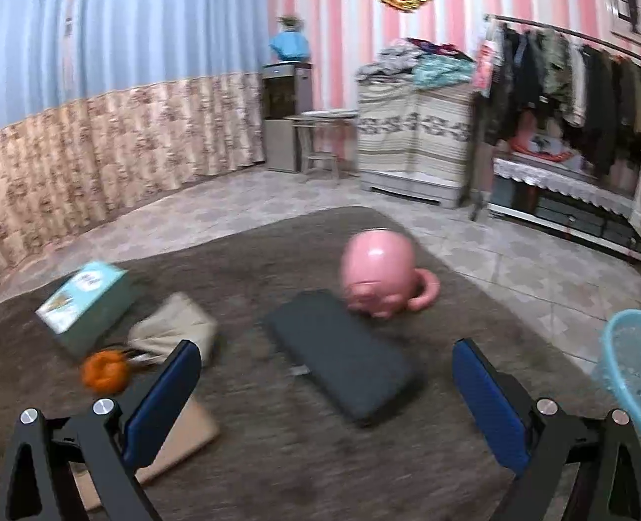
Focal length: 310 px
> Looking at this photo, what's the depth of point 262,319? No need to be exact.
Approximately 12 in.
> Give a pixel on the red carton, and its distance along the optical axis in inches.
No red carton in view.
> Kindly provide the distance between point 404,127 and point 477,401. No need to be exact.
Approximately 79 in.
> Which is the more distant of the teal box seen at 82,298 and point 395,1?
Point 395,1.
